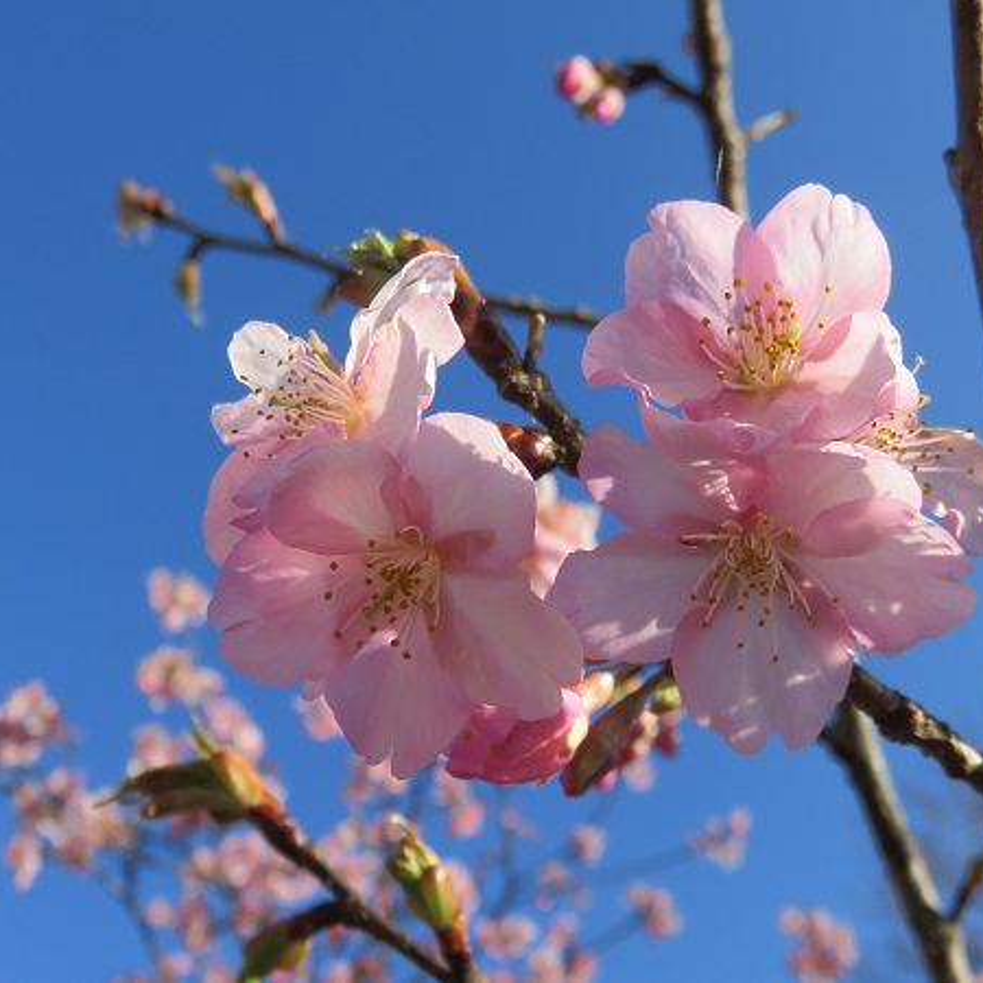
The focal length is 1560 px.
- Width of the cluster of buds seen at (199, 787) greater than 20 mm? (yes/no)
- no
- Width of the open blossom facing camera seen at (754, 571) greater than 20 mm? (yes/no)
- yes
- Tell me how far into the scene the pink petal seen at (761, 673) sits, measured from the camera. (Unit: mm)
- Its depth is about 131 mm.
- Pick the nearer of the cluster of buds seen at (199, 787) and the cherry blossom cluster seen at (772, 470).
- Should be the cherry blossom cluster.
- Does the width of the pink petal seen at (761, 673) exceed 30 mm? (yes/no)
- no
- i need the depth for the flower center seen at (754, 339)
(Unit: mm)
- That's 138 mm.
